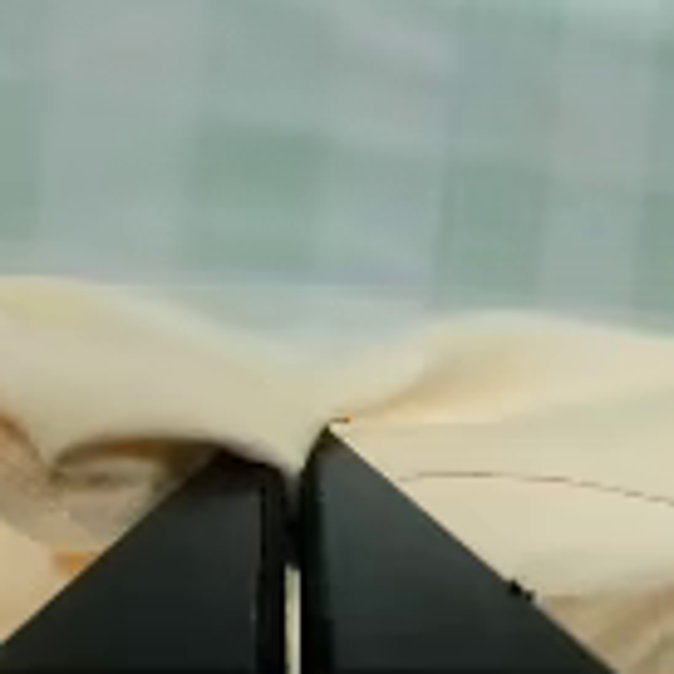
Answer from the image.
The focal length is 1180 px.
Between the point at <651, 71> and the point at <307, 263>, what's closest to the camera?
the point at <307, 263>
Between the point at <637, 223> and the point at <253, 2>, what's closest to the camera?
the point at <253, 2>
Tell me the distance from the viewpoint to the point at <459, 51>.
about 34.3 cm
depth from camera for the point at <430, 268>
about 34.5 cm
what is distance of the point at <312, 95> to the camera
about 32.1 cm
